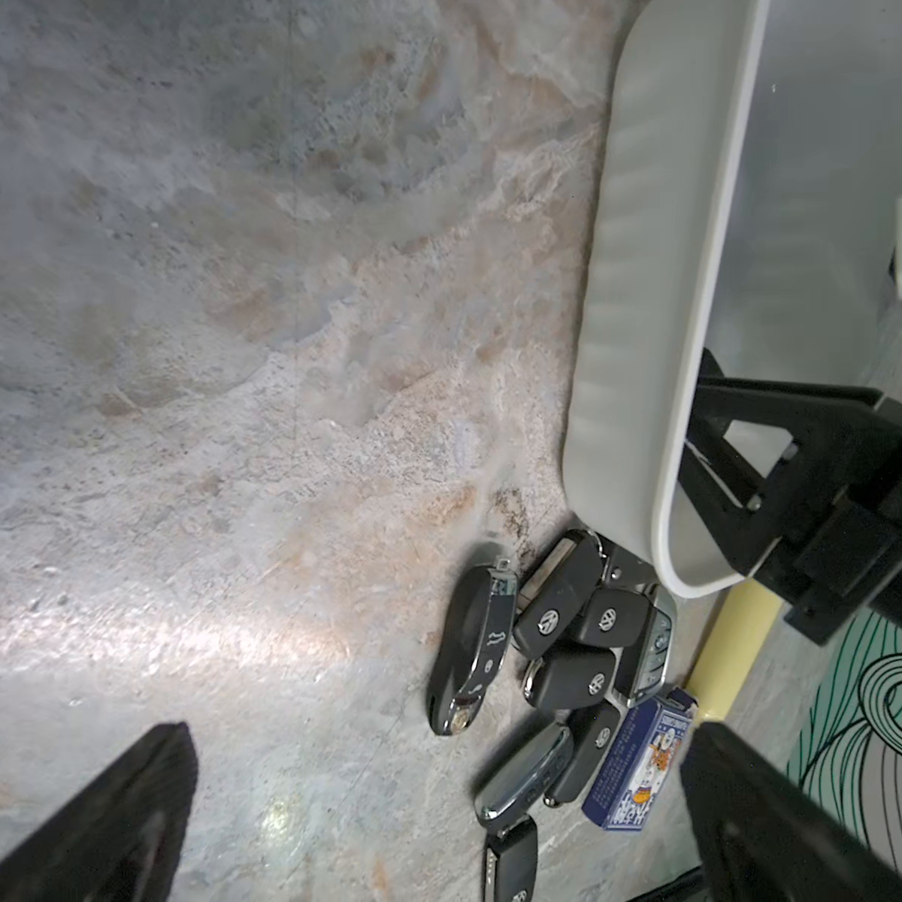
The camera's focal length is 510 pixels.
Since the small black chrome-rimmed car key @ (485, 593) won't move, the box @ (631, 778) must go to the left in the image to meet it.
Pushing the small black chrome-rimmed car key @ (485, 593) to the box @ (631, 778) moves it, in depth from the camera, farther
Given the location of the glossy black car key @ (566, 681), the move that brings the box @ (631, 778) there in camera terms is 0.06m left, 0.09m up and 0.07m back.
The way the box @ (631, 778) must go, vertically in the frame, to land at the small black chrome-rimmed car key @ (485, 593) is up.
